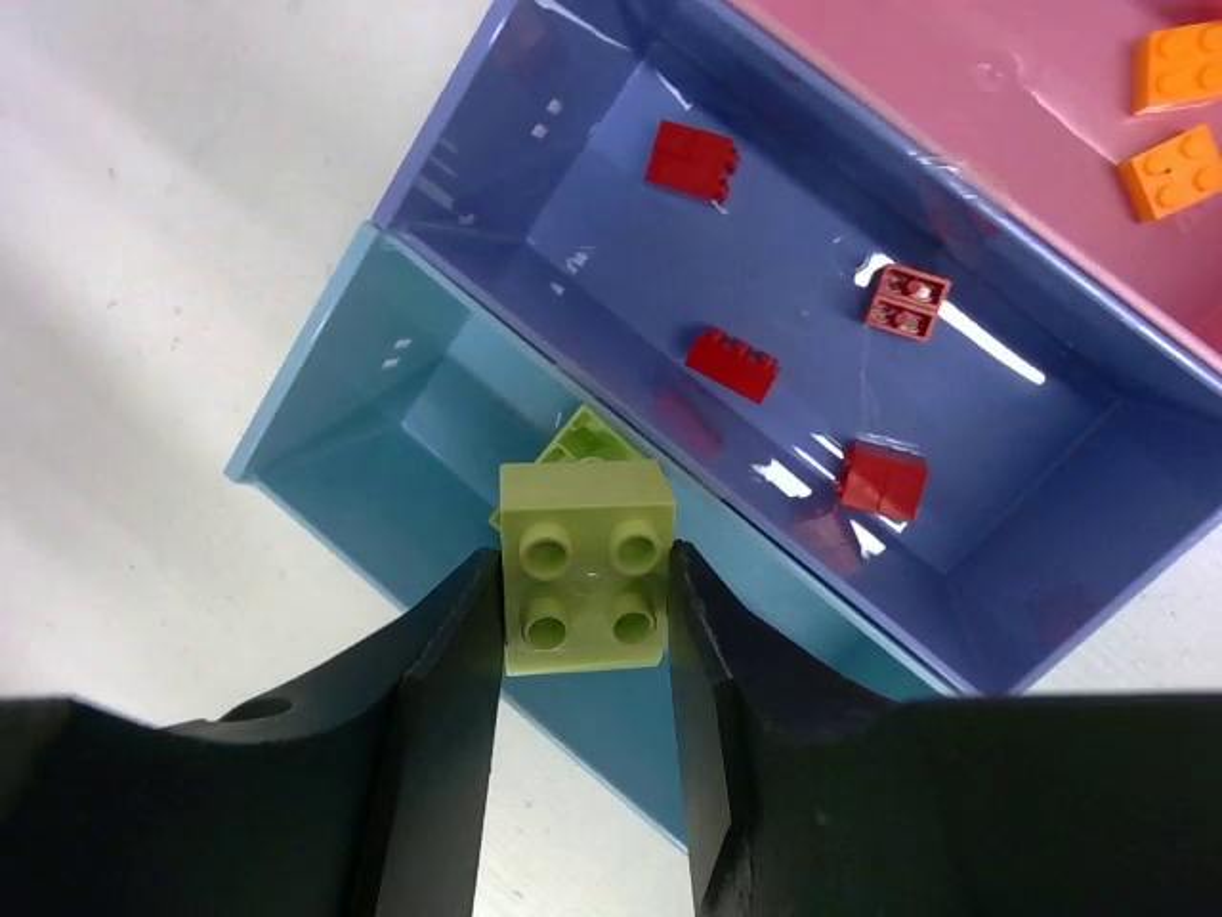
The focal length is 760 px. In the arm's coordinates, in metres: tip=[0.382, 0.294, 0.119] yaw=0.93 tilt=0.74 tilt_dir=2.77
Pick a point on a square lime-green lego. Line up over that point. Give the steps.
Square lime-green lego: pixel (587, 526)
Where the gripper would land: (588, 561)
Error right in the image ~ 0.004 m
Error up in the image ~ 0.010 m
Image right, in the arm's axes = (cos(yaw), sin(yaw)) = (cos(0.93), sin(0.93)) = (0.598, 0.802)
Image up, in the arm's axes = (-sin(yaw), cos(yaw)) = (-0.802, 0.598)
Move = error right * image right + error up * image up = 0.004 * (0.598, 0.802) + 0.010 * (-0.802, 0.598) = (-0.006, 0.009) m
New position = tip + move = (0.382, 0.294) + (-0.006, 0.009) = (0.376, 0.303) m
Length of the move = sqrt((-0.006)**2 + 0.009**2) = 0.011 m
Already lined up (within 0.02 m)? 0.011 < 0.02, so yes
